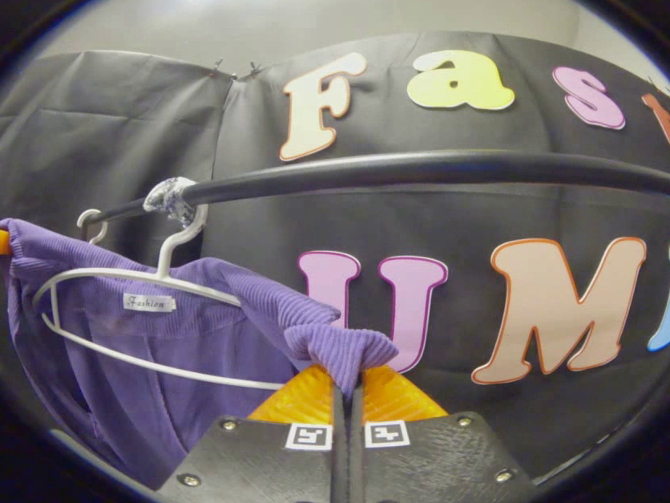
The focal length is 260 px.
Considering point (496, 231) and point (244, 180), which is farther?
point (496, 231)

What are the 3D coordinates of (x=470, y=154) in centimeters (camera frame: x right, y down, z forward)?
(6.1, -5.0, 9.7)

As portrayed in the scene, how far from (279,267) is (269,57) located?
89.9 centimetres

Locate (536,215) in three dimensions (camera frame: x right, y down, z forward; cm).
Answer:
(31.9, -6.3, 31.2)

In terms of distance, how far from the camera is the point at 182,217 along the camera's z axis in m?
0.175

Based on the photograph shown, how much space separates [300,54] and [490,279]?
0.924 metres

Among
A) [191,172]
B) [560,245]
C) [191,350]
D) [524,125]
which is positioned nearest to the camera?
[191,350]

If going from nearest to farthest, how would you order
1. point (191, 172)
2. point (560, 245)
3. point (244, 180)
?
point (244, 180) → point (560, 245) → point (191, 172)

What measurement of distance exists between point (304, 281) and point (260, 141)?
1.445ft

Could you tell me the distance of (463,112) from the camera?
39.5cm

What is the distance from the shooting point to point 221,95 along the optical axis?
0.694m

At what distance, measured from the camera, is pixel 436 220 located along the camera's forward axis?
0.396m

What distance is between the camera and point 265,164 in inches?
23.63

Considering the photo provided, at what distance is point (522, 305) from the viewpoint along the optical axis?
30.9 cm

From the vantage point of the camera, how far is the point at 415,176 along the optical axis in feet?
0.372

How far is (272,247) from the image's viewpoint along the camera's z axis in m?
0.563

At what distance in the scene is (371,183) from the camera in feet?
0.406

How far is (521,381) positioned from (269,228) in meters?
0.628

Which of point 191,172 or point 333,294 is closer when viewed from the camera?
point 333,294

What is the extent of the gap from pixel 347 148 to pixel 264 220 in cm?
26.0

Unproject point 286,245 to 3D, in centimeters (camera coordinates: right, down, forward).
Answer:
(-10.5, -1.5, 54.8)

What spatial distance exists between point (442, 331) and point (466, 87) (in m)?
0.566
